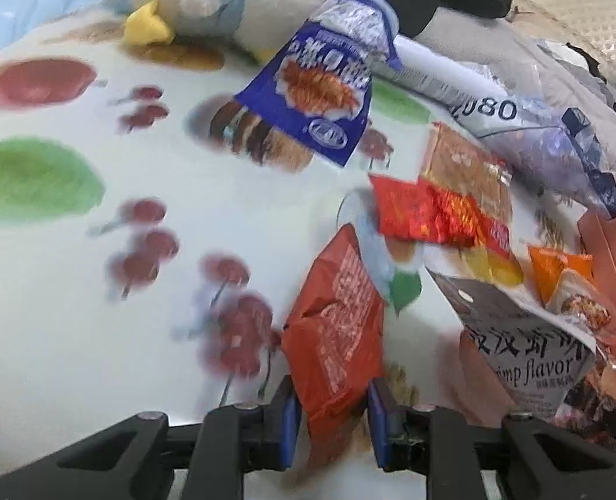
the spot at pixel (338,337) z-depth: 0.157 m
straight-line distance the spot at pixel (270,203) to the spot at pixel (567,484): 0.238 m
deeper of the spot at pixel (363,202) and the spot at pixel (567,484): the spot at pixel (363,202)
Distance (the spot at pixel (187,85), the spot at pixel (363,202)): 0.175 m
straight-line distance the spot at pixel (21,107) to the spot at pixel (68,379): 0.206 m
farther item, the spot at pixel (187,85) vs the spot at pixel (270,203): the spot at pixel (187,85)
farther of the spot at pixel (21,107) and the spot at pixel (68,379): the spot at pixel (21,107)
